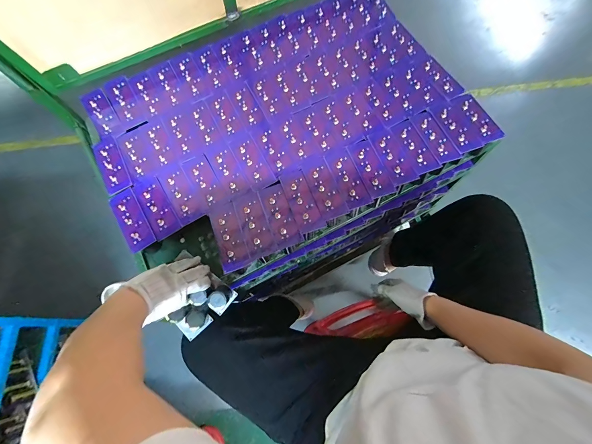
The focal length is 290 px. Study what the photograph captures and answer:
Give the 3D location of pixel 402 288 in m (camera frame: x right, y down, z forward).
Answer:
(0.214, 0.134, 0.579)

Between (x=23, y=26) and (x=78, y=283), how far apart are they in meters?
1.550

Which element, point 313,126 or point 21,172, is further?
point 21,172

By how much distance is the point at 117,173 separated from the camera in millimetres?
619

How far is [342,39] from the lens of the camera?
28.78 inches

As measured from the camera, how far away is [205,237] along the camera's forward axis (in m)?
0.628

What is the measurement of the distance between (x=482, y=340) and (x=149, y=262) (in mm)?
633

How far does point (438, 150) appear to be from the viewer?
0.604 m

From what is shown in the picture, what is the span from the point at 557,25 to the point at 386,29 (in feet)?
5.126

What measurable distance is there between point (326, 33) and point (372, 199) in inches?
18.82

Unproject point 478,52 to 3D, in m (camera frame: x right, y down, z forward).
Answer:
(1.427, -1.326, 2.251)

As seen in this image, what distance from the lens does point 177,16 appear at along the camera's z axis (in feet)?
2.036

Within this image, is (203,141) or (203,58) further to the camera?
(203,58)

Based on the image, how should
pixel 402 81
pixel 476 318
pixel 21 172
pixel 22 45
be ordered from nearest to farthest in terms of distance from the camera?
pixel 476 318 < pixel 22 45 < pixel 402 81 < pixel 21 172

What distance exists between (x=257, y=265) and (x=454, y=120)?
52.7 cm

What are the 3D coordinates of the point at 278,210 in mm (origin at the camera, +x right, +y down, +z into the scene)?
(-35, -23, 576)

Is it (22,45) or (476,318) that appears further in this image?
(22,45)

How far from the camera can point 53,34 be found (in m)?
0.526

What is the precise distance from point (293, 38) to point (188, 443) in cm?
82.5

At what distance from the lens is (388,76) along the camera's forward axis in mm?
685

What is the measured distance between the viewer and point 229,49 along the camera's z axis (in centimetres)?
71.9

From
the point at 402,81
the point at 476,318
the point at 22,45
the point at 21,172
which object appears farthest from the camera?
the point at 21,172

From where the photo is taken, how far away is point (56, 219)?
1.616 metres
